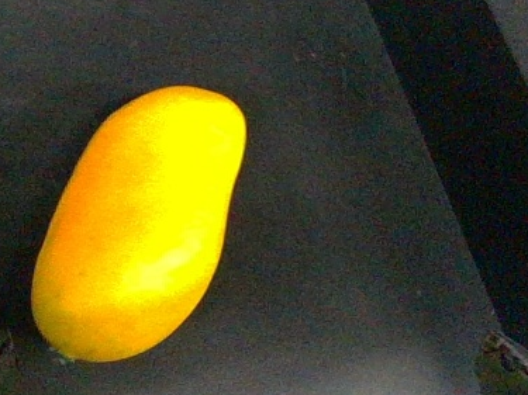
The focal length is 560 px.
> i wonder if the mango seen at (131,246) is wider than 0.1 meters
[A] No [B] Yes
[A]
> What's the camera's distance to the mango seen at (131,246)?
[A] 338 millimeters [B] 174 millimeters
[B]
